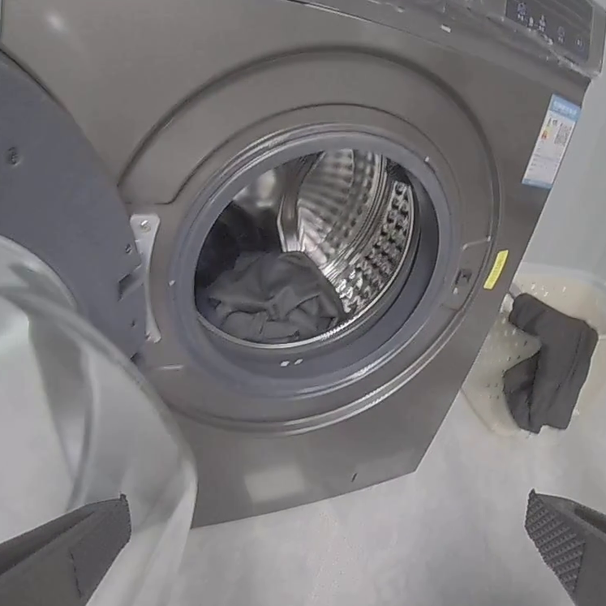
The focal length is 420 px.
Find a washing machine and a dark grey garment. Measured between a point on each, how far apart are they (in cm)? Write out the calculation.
Washing machine: at (273, 34), depth ≈ 28.8 cm
Dark grey garment: at (273, 298), depth ≈ 58.6 cm
Difference across the image ≈ 20.8 cm
Depth difference = 58.6 - 28.8 = 29.8 cm
Total distance = √(difference across the image² + depth difference²) = √(20.8² + 29.8²) = 36.3 cm
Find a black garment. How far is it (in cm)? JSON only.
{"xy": [543, 384], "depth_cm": 76.4}
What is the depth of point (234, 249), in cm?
70.5
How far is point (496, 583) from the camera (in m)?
0.616
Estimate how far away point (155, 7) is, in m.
0.247
